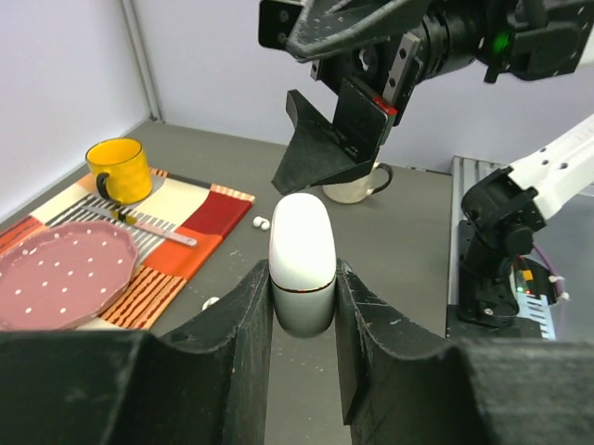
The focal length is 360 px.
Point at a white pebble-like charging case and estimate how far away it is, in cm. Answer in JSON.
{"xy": [302, 254], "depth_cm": 11.4}
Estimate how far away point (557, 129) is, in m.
0.663
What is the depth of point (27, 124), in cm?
62.2
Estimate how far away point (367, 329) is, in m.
0.080
